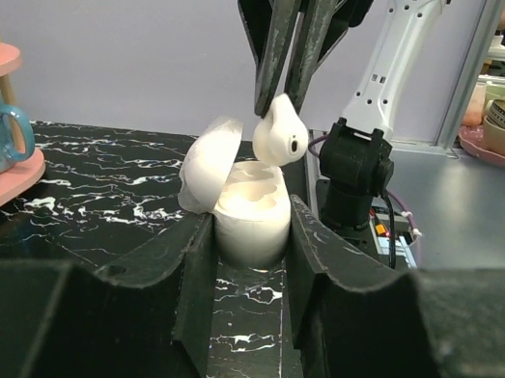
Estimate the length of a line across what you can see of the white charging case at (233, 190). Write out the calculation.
True size ≈ 4.5 cm
Edges: (196, 142), (282, 255)
Apparent size = sqrt((282 - 196)^2 + (255 - 142)^2) = 142 px
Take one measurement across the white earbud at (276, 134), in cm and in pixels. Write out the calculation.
True size ≈ 1.8 cm
Edges: (266, 116), (291, 161)
Apparent size = sqrt((291 - 266)^2 + (161 - 116)^2) = 51 px
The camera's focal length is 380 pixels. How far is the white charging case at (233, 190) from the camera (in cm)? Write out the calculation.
Distance from the camera = focal length * true size / apparent size = 380 * 4.5 / 142 = 12.0 cm
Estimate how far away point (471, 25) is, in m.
0.694
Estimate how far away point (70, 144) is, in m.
0.696
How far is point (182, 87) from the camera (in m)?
0.776
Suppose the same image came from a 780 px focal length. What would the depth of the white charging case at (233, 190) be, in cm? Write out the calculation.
Distance from the camera = focal length * true size / apparent size = 780 * 4.5 / 142 = 24.7 cm
